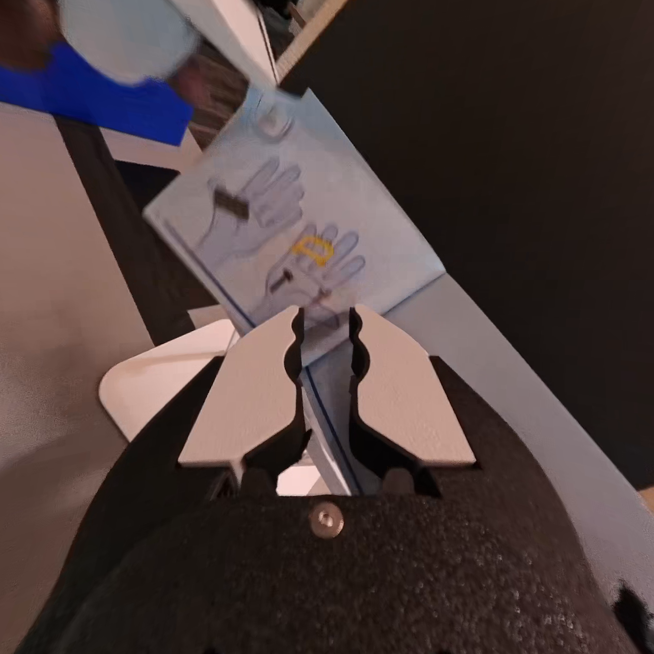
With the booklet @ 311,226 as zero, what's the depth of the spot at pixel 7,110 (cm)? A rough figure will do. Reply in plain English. The additional distance from the camera to the spot at pixel 7,110, beyond the booklet @ 311,226, is 17 cm.
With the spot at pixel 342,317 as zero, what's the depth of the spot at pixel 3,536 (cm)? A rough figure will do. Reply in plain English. The additional distance from the camera to the spot at pixel 3,536, beyond the spot at pixel 342,317, is 3 cm.
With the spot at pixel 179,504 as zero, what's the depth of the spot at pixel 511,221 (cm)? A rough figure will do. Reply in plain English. The additional distance from the camera to the spot at pixel 511,221, beyond the spot at pixel 179,504, is 8 cm.
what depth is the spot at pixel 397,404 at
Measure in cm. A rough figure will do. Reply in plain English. Looking through the camera, the spot at pixel 397,404 is about 8 cm away.
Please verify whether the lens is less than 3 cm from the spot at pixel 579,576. No.
